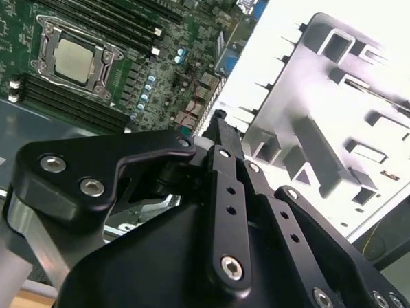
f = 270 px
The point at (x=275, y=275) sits 78 mm from the camera.
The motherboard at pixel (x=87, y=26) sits 303 mm from the camera.
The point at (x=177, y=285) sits 64 mm from the camera.
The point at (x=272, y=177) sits 437 mm from the camera.
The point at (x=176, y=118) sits 332 mm from the camera.
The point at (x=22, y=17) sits 300 mm from the camera.
